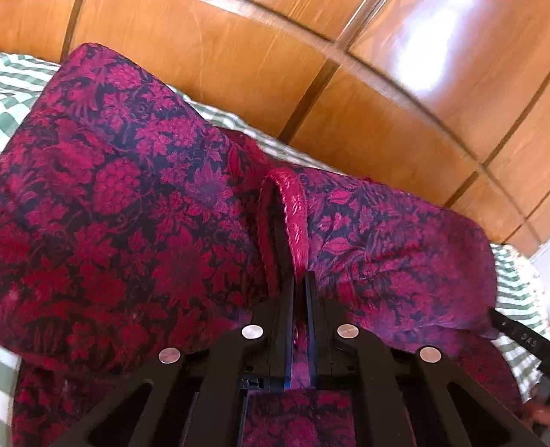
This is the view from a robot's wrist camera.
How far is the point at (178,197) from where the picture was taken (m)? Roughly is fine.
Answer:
Approximately 0.13 m.
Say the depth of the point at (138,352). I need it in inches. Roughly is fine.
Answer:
The depth is 3 in.
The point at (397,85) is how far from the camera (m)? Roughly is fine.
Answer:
That's 0.31 m.
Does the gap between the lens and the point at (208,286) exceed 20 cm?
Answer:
No
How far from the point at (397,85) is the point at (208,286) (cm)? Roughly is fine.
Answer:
I'd say 35 cm.
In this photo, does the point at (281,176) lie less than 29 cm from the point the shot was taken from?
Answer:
Yes
